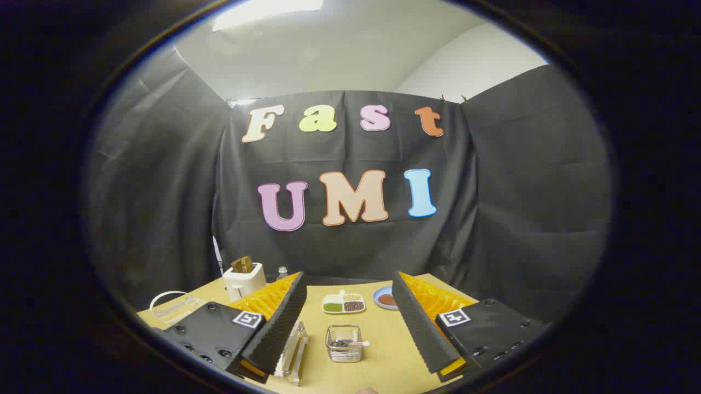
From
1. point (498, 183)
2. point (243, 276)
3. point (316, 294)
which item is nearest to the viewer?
point (243, 276)

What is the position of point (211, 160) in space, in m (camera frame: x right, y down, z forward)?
(-0.990, -0.357, 0.924)

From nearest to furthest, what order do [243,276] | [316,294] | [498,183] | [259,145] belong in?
1. [243,276]
2. [316,294]
3. [498,183]
4. [259,145]

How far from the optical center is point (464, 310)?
6.4cm

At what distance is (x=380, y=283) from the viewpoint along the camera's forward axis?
0.795 meters

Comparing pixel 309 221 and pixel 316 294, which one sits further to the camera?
pixel 309 221

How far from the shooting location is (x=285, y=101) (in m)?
1.090

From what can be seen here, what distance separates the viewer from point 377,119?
3.618ft

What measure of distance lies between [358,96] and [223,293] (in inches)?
65.66

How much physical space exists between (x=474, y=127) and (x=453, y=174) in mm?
529

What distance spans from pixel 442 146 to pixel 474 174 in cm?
32.5

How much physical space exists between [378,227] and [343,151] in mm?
557

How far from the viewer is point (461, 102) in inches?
44.18

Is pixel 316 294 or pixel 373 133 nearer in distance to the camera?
pixel 316 294

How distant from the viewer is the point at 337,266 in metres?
0.959

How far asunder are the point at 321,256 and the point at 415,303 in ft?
3.075

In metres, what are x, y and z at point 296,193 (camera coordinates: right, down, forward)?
(-0.329, -0.070, 1.003)

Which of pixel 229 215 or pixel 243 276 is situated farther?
pixel 229 215

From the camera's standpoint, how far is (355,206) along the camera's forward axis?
100.6 centimetres

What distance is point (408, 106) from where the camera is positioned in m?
1.137

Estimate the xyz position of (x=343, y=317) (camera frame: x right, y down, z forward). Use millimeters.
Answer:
(-34, 460, 517)

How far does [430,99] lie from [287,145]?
1.229m

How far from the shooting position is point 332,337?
36.1 cm
